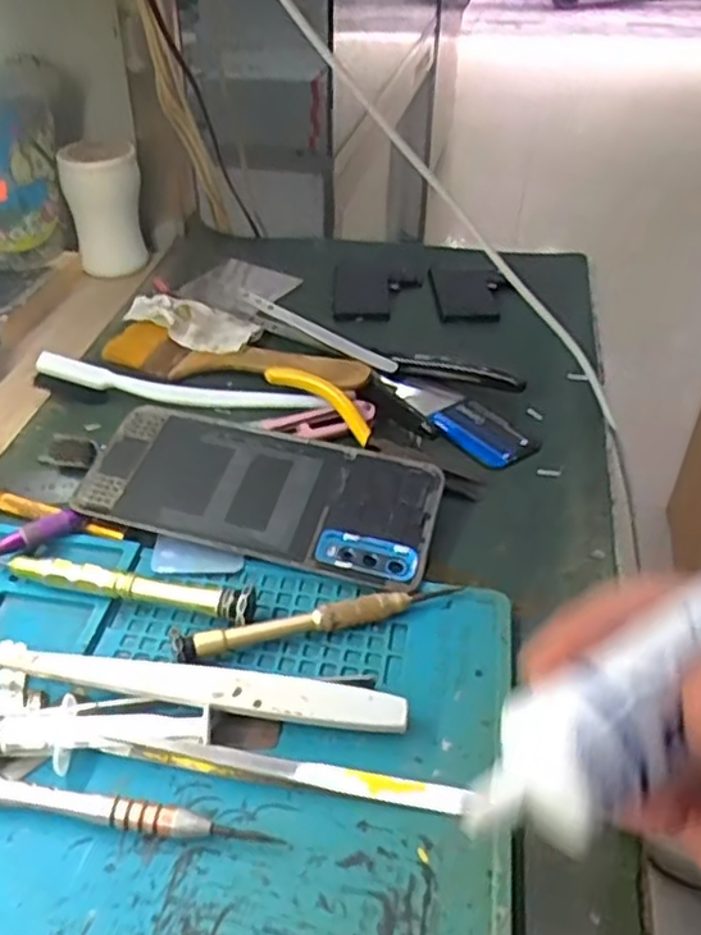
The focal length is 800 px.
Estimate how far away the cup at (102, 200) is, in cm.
56.7
